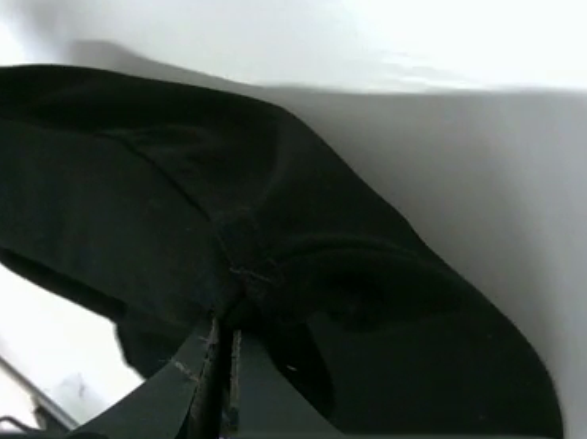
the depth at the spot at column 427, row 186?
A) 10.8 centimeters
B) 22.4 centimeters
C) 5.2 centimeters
B
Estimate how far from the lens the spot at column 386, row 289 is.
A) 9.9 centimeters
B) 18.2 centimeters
B
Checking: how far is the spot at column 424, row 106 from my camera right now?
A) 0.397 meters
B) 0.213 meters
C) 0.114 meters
B
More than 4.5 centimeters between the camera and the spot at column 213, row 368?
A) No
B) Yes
B
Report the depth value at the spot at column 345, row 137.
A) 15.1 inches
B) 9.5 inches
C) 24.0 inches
B
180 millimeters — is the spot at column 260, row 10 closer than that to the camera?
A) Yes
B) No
B
